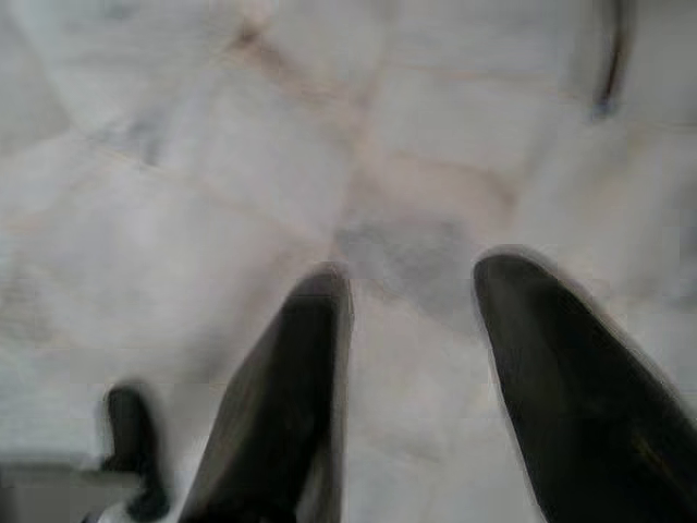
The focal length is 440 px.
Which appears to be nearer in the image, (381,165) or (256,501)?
(256,501)

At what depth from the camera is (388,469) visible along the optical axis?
24.65 inches

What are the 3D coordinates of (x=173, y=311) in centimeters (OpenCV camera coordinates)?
(-24.8, 7.7, 62.3)

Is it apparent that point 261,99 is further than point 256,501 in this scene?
Yes

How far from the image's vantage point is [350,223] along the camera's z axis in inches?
25.16

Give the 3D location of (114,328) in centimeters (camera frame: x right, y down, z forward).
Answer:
(-33.0, 10.2, 62.1)

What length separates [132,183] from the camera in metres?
0.629

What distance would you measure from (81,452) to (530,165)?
2.584 ft

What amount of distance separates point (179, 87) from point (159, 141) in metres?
0.083

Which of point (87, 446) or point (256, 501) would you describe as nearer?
point (256, 501)

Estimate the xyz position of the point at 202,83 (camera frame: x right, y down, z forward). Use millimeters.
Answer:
(-214, -252, 640)

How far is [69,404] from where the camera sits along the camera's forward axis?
24.42 inches

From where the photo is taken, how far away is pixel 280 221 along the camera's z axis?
2.087 ft

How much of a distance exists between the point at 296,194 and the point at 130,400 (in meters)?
0.361

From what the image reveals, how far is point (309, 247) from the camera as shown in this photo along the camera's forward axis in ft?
2.088

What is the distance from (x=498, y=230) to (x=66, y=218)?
619 millimetres

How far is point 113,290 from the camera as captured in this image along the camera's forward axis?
0.622 metres

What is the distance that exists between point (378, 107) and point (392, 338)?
33.8cm

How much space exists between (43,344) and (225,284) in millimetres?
269

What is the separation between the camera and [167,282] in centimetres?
62.6

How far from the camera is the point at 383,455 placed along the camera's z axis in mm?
627
